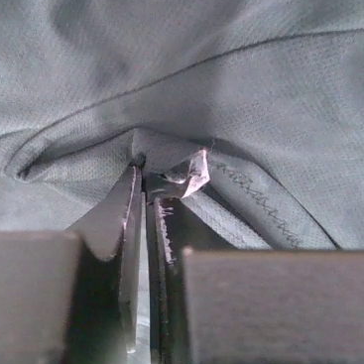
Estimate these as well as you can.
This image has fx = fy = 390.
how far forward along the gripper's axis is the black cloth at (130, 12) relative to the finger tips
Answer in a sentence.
Depth-wise, along the approach, the black cloth at (130, 12) lies in front of the fingers by 30 millimeters.
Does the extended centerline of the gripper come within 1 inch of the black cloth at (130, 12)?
no
